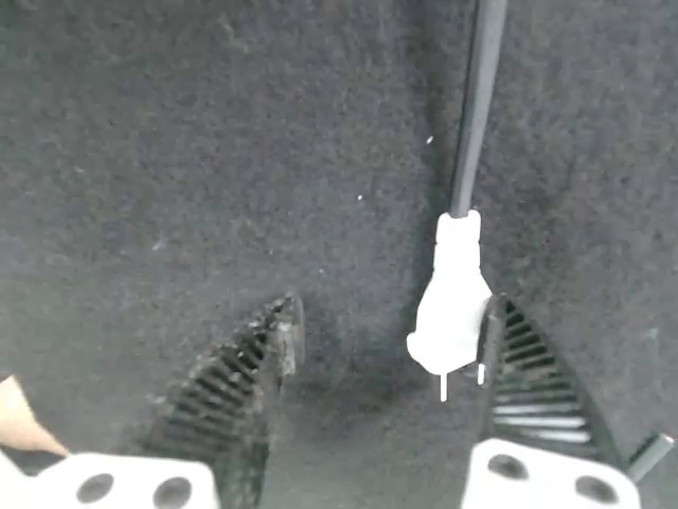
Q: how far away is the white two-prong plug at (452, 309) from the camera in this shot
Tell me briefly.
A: The white two-prong plug at (452, 309) has a depth from the camera of 12.3 cm.
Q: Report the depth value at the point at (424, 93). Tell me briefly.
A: The range from the camera to the point at (424, 93) is 10.3 cm.
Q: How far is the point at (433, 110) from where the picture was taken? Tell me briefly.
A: Looking through the camera, the point at (433, 110) is about 10.5 cm away.
